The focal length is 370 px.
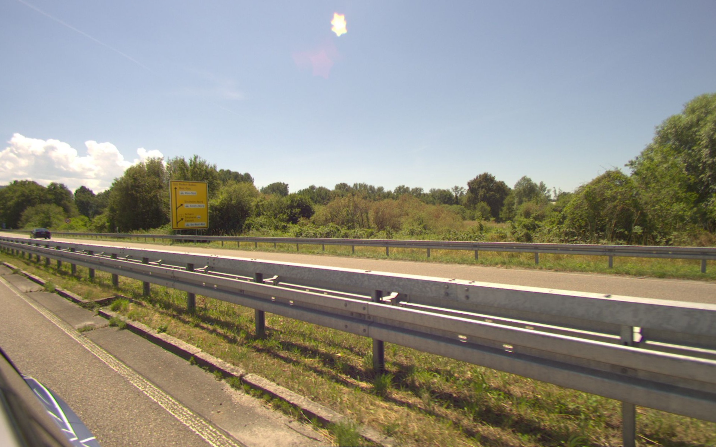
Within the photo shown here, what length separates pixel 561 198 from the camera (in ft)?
191

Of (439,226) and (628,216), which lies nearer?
(628,216)

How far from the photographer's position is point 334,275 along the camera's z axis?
11635 millimetres

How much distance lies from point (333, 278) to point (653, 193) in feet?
40.0

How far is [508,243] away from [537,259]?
1426 millimetres

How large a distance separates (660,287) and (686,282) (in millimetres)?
1233

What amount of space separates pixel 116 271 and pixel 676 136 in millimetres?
32853

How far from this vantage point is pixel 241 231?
33.2m

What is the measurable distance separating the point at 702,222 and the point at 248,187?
43.6 m

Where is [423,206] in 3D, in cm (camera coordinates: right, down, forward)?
(814, -177, 4251)

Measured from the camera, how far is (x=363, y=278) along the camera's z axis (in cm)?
1056

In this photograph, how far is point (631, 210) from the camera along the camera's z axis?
44.8 ft

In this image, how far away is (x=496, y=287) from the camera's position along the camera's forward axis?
8.65 m

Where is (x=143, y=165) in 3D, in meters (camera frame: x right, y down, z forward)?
(-28.54, -7.46, 50.68)

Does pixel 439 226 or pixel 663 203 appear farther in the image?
pixel 439 226

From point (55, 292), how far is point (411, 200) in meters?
39.3

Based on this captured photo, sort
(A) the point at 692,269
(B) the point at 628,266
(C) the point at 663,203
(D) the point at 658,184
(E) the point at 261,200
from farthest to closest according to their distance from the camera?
(E) the point at 261,200
(D) the point at 658,184
(C) the point at 663,203
(B) the point at 628,266
(A) the point at 692,269

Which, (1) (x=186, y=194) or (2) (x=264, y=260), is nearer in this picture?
(2) (x=264, y=260)

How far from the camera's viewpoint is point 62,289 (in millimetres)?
8715

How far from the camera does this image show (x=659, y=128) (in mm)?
25910

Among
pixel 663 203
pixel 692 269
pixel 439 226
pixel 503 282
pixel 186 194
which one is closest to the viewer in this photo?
pixel 503 282

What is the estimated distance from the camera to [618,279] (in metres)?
9.39

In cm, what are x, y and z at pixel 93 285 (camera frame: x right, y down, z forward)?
(-645, 153, 928)
